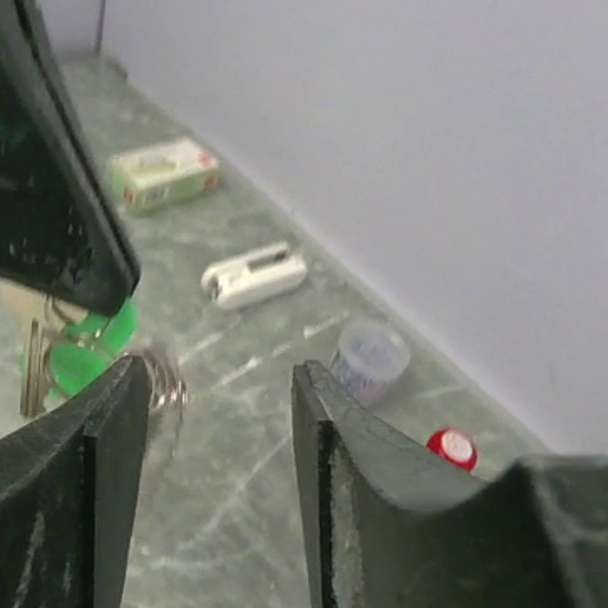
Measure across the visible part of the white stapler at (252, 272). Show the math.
Real size: about 4.7 cm
Opposite edges: (246, 253), (262, 300)
Size in pixels = sqrt((262 - 246)^2 + (300 - 253)^2) = 50 px
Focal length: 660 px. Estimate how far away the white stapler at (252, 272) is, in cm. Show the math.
Distance from the camera = focal length * real size / size in pixels = 660 * 4.7 / 50 = 62.0 cm
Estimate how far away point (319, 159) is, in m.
0.698
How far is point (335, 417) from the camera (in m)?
0.102
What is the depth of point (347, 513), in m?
0.071
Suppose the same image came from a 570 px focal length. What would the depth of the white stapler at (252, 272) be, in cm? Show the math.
Distance from the camera = focal length * real size / size in pixels = 570 * 4.7 / 50 = 53.6 cm
